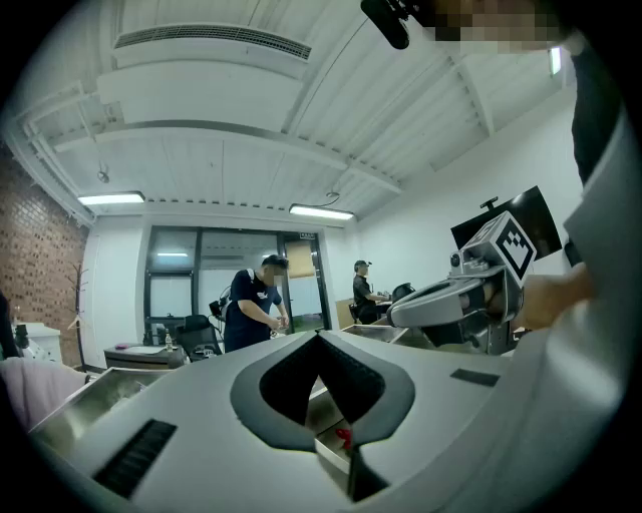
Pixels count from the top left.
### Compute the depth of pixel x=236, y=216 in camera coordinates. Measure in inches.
About 101.2 inches.

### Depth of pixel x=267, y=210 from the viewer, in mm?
About 2906 millimeters.

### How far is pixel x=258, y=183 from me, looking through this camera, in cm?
The depth is 219.6 centimeters.

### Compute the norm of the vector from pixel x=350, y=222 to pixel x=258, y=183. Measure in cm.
approx 253.6 centimeters

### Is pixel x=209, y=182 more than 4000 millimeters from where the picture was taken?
No

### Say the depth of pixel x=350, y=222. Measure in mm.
Pixel x=350, y=222 sits about 3959 millimeters away.

